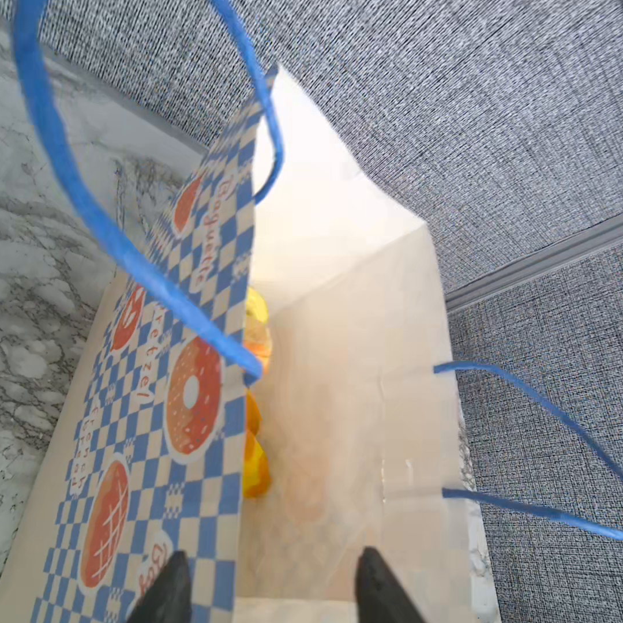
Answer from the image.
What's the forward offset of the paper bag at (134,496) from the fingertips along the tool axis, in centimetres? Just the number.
5.8
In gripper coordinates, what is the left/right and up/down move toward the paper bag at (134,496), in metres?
left: 0.056; down: 0.042
